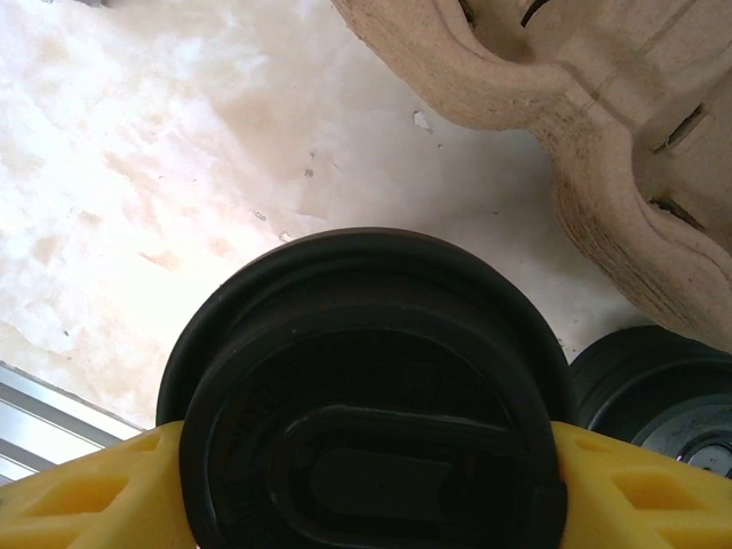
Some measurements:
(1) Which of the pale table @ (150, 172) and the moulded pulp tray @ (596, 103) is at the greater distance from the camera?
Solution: pale table
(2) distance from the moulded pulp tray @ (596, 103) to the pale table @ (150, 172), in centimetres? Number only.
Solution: 18.8
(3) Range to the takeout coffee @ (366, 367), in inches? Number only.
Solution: 3.1
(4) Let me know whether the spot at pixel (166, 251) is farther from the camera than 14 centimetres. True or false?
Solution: True
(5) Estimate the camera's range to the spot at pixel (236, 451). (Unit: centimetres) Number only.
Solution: 8.0
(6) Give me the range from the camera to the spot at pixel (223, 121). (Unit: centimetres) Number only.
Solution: 20.6
